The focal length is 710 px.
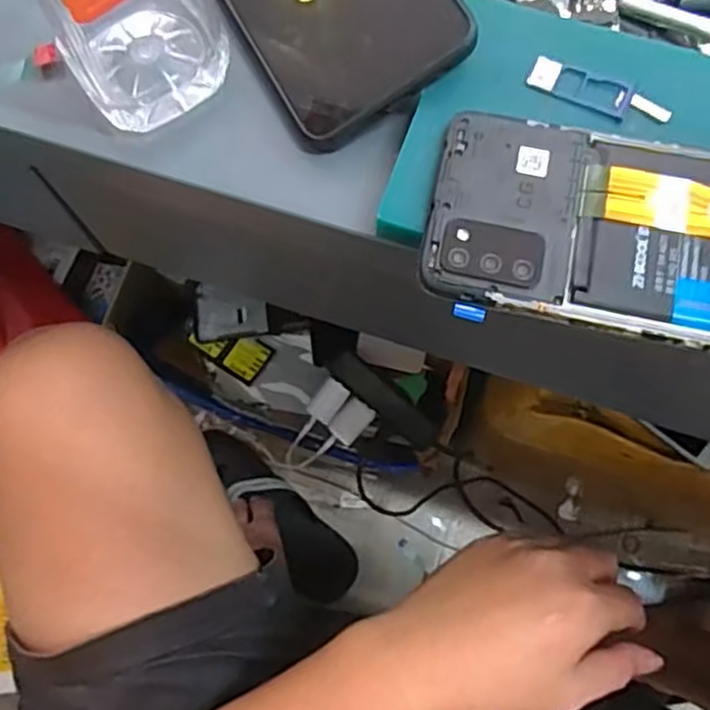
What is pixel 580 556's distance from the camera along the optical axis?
412mm

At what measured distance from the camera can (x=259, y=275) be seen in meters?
0.95

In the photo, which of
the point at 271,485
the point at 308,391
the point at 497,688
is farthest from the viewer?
the point at 271,485

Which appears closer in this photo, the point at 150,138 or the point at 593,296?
the point at 593,296

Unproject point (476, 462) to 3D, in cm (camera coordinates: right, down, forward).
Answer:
(15.9, 13.9, 96.2)

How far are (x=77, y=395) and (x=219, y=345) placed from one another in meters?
0.36

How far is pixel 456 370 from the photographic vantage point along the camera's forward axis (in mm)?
757

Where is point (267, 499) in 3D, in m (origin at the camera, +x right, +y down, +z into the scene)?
(-0.117, 0.187, 0.938)

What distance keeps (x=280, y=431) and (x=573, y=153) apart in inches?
21.74

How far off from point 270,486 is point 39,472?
54.6cm

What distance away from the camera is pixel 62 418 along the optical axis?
0.40 m

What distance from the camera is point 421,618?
37.7cm

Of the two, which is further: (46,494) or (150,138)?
(46,494)

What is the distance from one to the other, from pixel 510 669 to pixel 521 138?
256 millimetres

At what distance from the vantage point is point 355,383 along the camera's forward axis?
0.71m

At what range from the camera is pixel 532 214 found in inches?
9.75

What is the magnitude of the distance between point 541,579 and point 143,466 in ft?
0.76

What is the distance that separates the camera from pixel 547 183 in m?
0.25

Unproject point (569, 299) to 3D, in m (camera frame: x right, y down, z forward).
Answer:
(0.071, -0.019, 0.241)

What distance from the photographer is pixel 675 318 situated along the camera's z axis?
239mm

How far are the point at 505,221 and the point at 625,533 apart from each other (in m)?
0.79

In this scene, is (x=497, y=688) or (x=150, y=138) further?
(x=497, y=688)

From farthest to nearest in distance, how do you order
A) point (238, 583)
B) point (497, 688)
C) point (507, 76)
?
point (238, 583), point (497, 688), point (507, 76)
